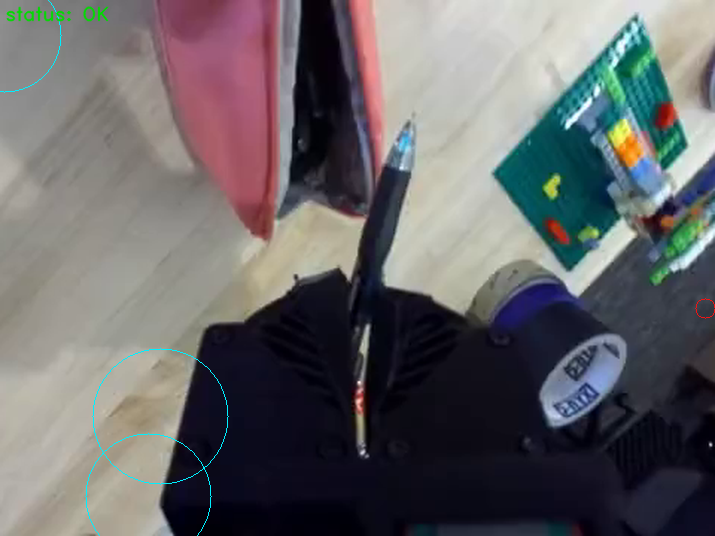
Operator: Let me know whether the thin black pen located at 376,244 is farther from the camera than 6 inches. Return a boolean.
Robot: true
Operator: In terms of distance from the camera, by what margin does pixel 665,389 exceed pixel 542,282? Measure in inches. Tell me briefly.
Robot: Relative to pixel 542,282, pixel 665,389 is further back by 92.8 inches.
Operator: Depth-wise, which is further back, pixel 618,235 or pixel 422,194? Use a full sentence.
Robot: Ranking pixel 618,235 and pixel 422,194 by depth, the farther comes out as pixel 618,235.
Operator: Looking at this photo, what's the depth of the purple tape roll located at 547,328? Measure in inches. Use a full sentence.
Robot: Along the camera's viewing axis, the purple tape roll located at 547,328 is 16.9 inches out.
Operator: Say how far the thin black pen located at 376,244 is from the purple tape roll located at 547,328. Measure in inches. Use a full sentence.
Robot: A string stretched from the thin black pen located at 376,244 to the purple tape roll located at 547,328 would measure 11.3 inches.
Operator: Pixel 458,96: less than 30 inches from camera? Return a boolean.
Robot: true
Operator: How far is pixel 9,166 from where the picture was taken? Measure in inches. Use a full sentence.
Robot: In this image, the depth of pixel 9,166 is roughly 10.9 inches.
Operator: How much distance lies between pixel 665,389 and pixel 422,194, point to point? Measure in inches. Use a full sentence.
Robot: The vector from pixel 665,389 to pixel 422,194 has a length of 116.3 inches.
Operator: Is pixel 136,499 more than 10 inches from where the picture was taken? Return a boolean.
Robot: true
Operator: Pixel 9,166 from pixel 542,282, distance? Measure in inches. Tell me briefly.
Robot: The 3D distance between pixel 9,166 and pixel 542,282 comes to 15.5 inches.
